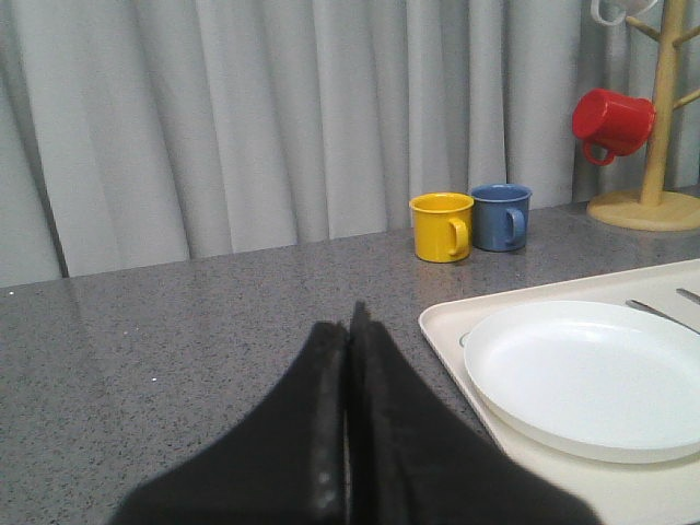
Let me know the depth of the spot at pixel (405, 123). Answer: Somewhere near 75.6 cm.
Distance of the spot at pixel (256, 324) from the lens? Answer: I'd estimate 54.6 cm.
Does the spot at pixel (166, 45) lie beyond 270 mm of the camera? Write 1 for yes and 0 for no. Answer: 1
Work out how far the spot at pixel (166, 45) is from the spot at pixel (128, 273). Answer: I get 29.4 cm.
